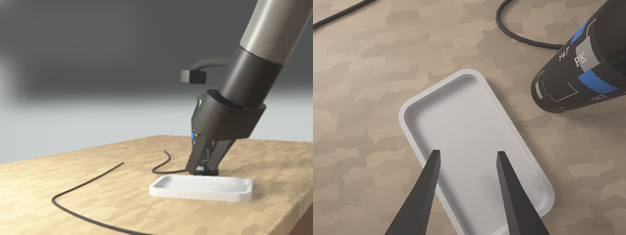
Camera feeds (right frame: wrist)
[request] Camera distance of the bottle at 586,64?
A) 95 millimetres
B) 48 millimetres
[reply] A
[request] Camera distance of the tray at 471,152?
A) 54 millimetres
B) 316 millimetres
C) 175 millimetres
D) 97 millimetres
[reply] C
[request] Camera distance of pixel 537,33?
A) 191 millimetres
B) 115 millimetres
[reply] A
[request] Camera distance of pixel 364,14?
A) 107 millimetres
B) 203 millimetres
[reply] B
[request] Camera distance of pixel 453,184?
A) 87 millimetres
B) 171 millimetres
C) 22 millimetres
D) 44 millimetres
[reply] B
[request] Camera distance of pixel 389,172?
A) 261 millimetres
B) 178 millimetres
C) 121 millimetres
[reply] B
